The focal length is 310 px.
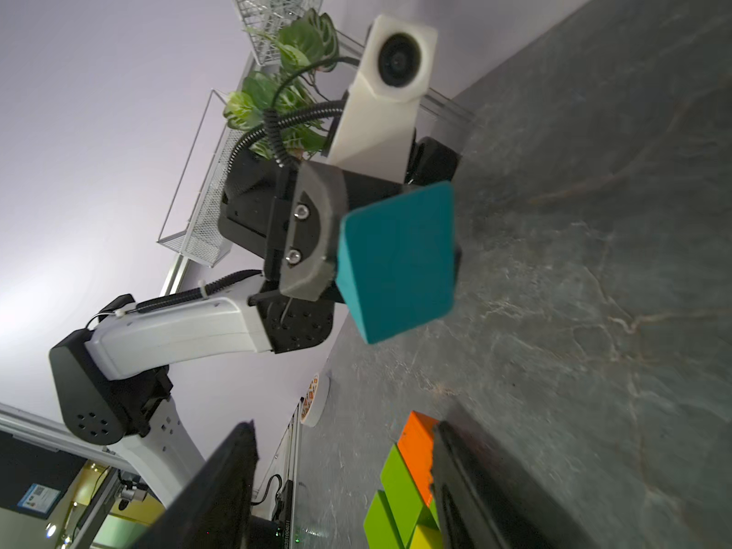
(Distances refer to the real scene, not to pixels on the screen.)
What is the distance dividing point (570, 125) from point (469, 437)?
236 mm

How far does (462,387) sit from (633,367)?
11.9 cm

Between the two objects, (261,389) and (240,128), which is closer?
(240,128)

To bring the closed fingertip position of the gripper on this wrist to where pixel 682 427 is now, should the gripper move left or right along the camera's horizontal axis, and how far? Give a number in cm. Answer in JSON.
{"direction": "right", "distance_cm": 13.0}

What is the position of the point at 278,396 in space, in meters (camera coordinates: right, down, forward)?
(-0.223, 0.288, 0.770)

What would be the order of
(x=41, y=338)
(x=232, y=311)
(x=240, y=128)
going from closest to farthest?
(x=232, y=311)
(x=240, y=128)
(x=41, y=338)

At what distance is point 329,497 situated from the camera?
1.366ft

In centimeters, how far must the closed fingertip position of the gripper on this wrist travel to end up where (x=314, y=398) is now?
54.5

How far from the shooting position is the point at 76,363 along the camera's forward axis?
266 mm

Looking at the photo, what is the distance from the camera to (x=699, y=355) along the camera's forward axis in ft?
0.44

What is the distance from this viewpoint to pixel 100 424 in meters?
0.28

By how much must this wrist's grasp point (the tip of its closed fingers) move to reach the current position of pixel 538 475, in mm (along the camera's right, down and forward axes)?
(98, 51, 79)

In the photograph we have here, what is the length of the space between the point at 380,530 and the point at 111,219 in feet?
2.43

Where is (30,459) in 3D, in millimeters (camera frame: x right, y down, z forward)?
(-859, 441, 724)

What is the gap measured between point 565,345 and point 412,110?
15.0cm

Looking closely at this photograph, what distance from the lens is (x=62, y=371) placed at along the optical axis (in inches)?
10.50

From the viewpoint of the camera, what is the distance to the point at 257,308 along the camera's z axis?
25.4cm

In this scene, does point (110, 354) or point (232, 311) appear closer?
point (232, 311)

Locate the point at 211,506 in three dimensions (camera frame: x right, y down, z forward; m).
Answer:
(-0.033, 0.046, 0.063)

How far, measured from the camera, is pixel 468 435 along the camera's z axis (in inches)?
9.04

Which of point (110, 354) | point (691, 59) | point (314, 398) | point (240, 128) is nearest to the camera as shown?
point (691, 59)

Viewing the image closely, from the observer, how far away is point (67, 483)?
0.74m

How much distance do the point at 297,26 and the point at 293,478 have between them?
2.275 feet

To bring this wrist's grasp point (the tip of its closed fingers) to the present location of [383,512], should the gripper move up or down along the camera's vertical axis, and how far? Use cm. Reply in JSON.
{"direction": "down", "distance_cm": 11.7}

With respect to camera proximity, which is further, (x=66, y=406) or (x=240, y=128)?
(x=240, y=128)

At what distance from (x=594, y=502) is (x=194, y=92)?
0.78 m

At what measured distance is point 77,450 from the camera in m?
0.70
